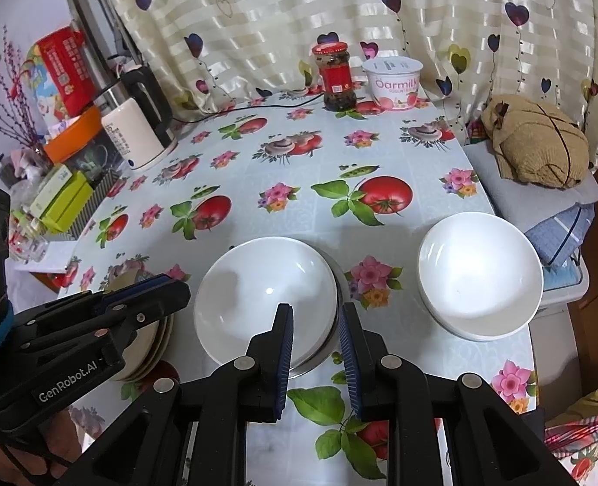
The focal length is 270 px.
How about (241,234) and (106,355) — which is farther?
(241,234)

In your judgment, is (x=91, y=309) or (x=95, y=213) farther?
(x=95, y=213)

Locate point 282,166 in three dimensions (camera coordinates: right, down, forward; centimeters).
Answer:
(-2.6, -11.5, 39.3)

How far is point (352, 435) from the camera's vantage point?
16.9 centimetres

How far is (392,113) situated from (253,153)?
26.2 cm

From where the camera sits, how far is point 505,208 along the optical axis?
43.7 centimetres

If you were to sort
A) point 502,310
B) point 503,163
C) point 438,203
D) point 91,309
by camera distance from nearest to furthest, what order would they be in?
point 91,309 → point 502,310 → point 438,203 → point 503,163

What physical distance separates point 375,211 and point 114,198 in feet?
1.899

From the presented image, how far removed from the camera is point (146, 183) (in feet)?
1.650

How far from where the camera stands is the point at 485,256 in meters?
0.192

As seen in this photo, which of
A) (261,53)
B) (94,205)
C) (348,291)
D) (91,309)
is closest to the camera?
(91,309)

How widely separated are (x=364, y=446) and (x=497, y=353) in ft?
0.450

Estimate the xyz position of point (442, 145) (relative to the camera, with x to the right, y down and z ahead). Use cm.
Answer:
(21.3, -14.6, 33.6)

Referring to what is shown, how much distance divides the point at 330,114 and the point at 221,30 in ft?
1.008

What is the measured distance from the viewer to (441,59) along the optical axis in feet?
1.436

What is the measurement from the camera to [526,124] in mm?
355

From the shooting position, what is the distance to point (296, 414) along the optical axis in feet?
0.627

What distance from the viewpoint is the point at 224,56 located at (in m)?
0.475

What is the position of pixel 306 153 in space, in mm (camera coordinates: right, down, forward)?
(11, -140, 400)

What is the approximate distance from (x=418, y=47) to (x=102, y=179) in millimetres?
808

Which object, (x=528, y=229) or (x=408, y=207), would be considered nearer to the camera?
(x=408, y=207)

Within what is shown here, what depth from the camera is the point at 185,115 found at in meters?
0.620

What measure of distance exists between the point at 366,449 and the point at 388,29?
68.8cm
